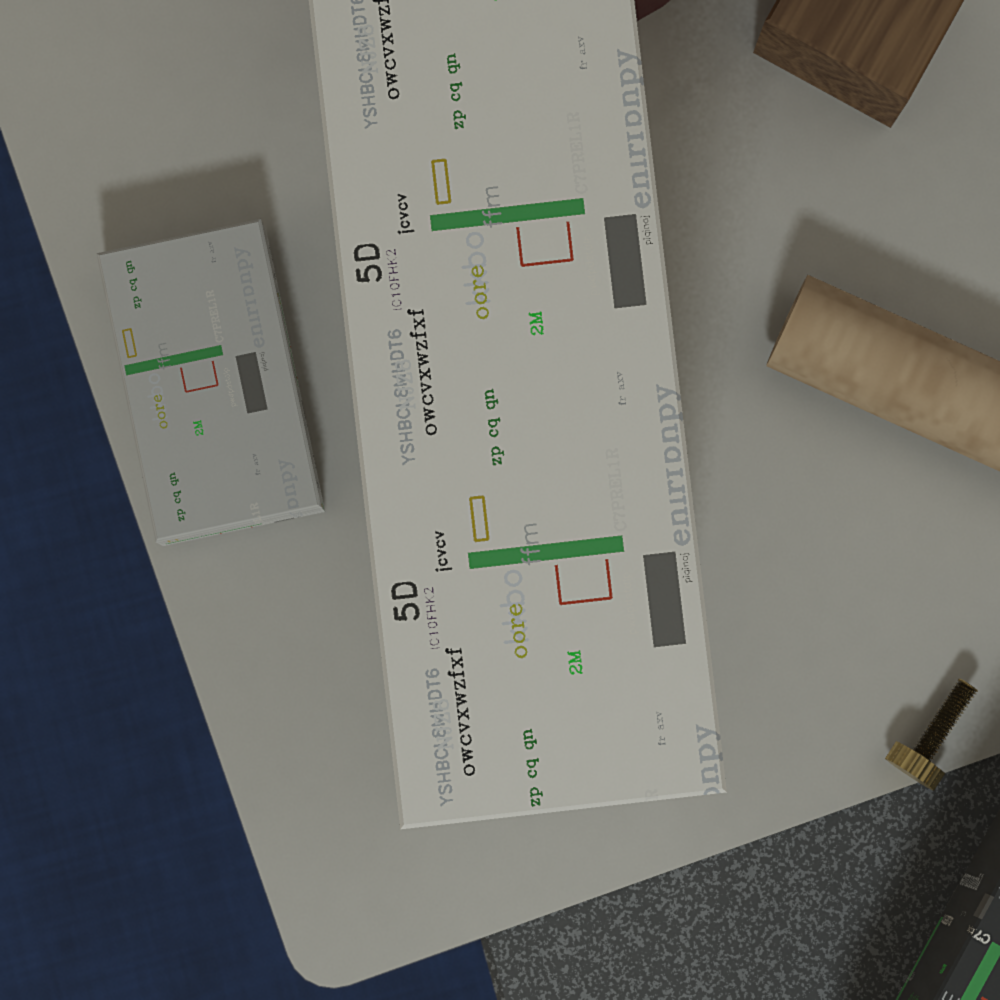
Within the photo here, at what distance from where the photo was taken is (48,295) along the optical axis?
167.0cm

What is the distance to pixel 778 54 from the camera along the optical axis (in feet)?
2.695

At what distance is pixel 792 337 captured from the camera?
31.72 inches

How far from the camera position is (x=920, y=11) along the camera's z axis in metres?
0.796

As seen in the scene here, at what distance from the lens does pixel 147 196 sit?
2.732 ft

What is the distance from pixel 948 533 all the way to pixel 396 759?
262 millimetres

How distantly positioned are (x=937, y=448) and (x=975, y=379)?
0.097 ft

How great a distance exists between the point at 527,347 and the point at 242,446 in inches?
8.32

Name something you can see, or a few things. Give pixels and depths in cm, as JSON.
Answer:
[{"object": "bolt", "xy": [932, 737], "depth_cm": 81.4}]

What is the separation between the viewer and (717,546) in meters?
0.827

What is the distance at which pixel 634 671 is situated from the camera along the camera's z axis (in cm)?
60.4

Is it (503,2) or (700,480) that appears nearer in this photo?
(503,2)

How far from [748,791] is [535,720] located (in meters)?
0.228

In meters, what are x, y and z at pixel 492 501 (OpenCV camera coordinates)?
(-0.001, 0.000, 0.606)

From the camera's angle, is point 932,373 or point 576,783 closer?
point 576,783

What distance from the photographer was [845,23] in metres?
0.796

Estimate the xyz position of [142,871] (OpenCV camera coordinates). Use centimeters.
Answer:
(-17.9, 18.5, 165.1)
